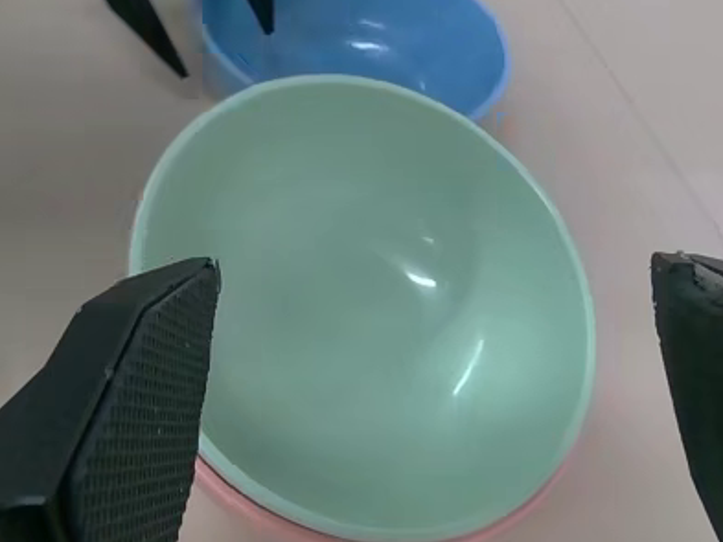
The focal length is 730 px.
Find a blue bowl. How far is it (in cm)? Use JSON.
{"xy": [365, 11], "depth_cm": 35.6}
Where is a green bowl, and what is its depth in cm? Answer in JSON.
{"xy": [405, 355], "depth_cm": 24.9}
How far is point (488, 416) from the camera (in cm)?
22.1
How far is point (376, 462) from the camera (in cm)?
21.5
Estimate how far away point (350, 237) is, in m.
0.256
